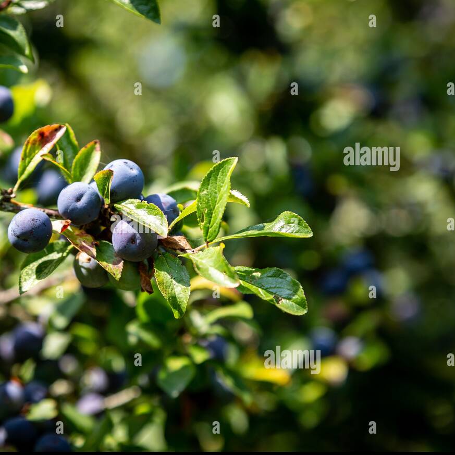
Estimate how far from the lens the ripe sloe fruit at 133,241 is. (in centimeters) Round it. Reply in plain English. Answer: The ripe sloe fruit at 133,241 lies at roughly 25 centimeters from the camera.
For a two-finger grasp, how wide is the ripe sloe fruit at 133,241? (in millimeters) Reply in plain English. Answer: A grasp on the ripe sloe fruit at 133,241 requires a jaw opening of about 12 millimeters.
